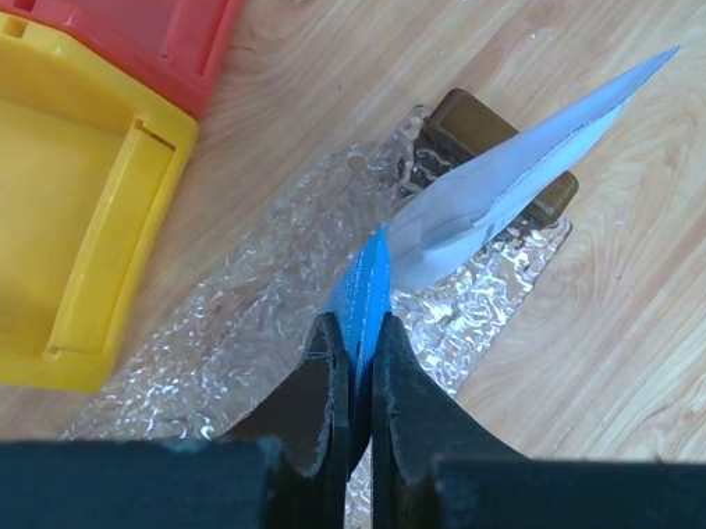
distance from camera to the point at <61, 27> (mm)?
207mm.
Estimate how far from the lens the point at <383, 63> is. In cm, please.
30.0cm.
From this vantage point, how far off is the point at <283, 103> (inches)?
11.5in.
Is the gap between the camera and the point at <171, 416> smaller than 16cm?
No.
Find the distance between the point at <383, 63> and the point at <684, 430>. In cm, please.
23.5cm.
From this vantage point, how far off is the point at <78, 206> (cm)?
27.5cm.
